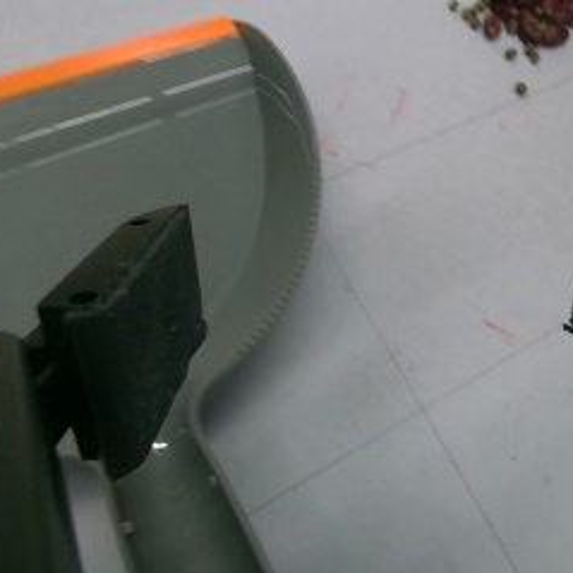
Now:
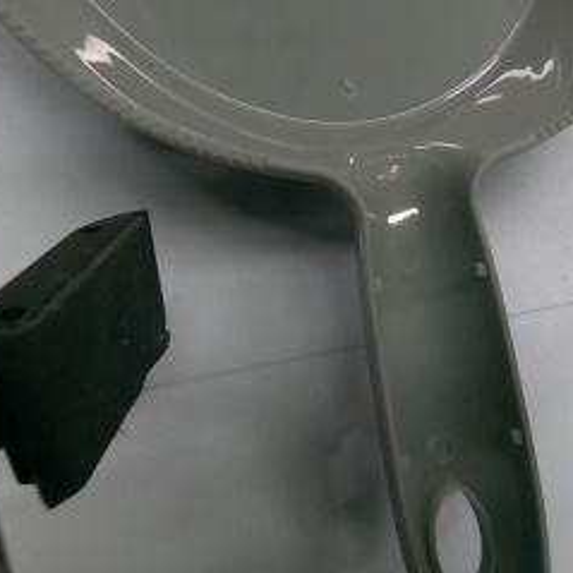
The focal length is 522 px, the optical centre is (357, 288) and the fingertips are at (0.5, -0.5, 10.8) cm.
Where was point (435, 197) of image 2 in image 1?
[171, 427]
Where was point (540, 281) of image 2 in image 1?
[333, 434]
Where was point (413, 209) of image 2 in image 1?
[162, 442]
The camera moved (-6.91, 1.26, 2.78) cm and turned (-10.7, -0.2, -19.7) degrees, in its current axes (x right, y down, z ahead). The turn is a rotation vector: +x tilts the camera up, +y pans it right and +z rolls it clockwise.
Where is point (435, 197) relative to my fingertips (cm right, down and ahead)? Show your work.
Match in image 1: (171, 427)
Lens distortion: small
Without the rotation = (171, 427) rotated by (10.7, 0.2, 19.7) degrees = (158, 260)
Parallax in x = 158 - 435 = -277 px
Pixels from centre = 158 - 357 = -199 px
Depth = (focal length * move right - pixels from centre * move ahead) / parallax = (522 * (-6.91) - (-199) * 2.78) / (-277) = (-3607.02 - (-553.22)) / (-277) = -3053.8 / (-277) = 11.0 cm
Right of the camera = (x - centre x) * depth / focal length = (435 - 357) * 11.0 / 522 = 1.6 cm
Down from the camera = (y - centre y) * depth / focal length = (197 - 288) * 11.0 / 522 = -1.9 cm
From the fingertips = (right, down, depth) - fingertips = (1.6, -1.9, 11.0) - (0.5, -0.5, 10.8) = (1.1, -1.4, 0.2) cm
If I closed now, would that point be between the fingertips? maybe
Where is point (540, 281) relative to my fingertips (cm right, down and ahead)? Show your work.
Match in image 1: (333, 434)
Lens distortion: small
Without the rotation = (333, 434) rotated by (10.7, 0.2, 19.7) degrees = (306, 319)
Parallax in x = 306 - 540 = -234 px
Pixels from centre = 306 - 357 = -51 px
Depth = (focal length * move right - pixels from centre * move ahead) / parallax = (522 * (-6.91) - (-51) * 2.78) / (-234) = (-3607.02 - (-141.78)) / (-234) = -3465.24 / (-234) = 14.8 cm
Right of the camera = (x - centre x) * depth / focal length = (540 - 357) * 14.8 / 522 = 5.2 cm
Down from the camera = (y - centre y) * depth / focal length = (281 - 288) * 14.8 / 522 = -0.2 cm
From the fingertips = (right, down, depth) - fingertips = (5.2, -0.2, 14.8) - (0.5, -0.5, 10.8) = (4.7, 0.3, 4.0) cm
If I closed now, would that point be between the fingertips? no
